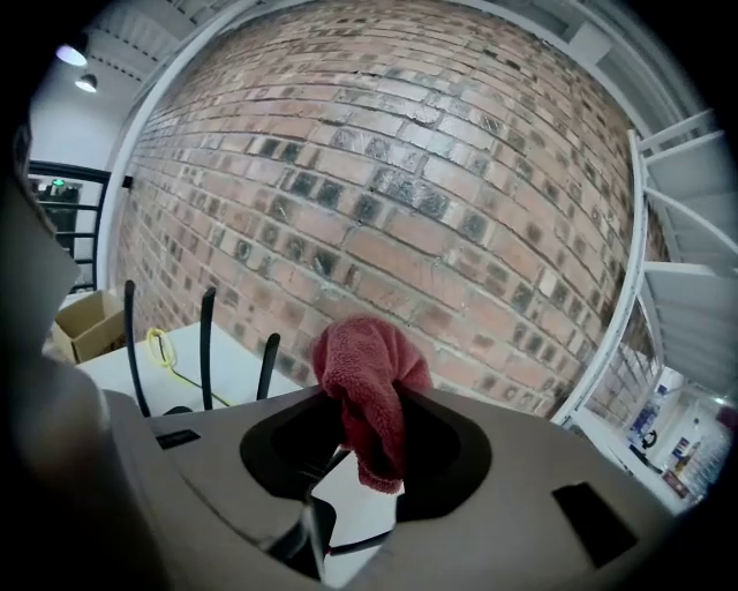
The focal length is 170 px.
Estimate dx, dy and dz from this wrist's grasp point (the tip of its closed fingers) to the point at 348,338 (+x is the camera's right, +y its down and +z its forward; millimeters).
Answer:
(-5, -27, -6)

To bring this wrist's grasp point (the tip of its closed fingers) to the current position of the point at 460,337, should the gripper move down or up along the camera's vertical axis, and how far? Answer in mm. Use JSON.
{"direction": "down", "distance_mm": 28}

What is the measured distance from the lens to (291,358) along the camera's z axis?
361 mm

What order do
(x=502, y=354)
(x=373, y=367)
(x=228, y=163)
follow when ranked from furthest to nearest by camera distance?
(x=228, y=163) → (x=502, y=354) → (x=373, y=367)

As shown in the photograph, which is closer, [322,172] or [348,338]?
[348,338]

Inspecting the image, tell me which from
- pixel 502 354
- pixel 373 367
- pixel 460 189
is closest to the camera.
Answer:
pixel 373 367

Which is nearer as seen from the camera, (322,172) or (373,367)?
(373,367)

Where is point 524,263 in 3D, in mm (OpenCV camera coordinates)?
(301, -61, 269)

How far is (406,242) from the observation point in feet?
0.974

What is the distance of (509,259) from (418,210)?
0.642 feet

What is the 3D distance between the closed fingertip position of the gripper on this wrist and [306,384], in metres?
0.332

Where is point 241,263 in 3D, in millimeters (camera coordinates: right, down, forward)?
(-295, -73, 349)

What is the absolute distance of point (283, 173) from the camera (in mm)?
310

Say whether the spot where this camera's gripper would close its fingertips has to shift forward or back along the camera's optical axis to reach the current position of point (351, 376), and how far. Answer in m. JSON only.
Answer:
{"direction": "back", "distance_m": 0.024}

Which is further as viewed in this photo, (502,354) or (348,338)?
(502,354)

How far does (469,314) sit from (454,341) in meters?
0.058

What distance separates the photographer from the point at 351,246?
311 mm

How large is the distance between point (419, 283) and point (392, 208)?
0.470 ft

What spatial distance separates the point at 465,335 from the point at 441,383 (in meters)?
0.114

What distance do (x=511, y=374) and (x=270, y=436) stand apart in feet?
1.470

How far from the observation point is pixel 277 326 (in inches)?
13.97

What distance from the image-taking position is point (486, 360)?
30.4cm

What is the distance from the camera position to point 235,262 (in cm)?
35.1

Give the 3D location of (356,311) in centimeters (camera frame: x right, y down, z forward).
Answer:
(-2.2, 3.0, 32.5)

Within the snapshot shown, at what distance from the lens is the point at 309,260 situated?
325 millimetres

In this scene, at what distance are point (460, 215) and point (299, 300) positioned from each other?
34.9 cm

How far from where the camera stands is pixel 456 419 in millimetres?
58
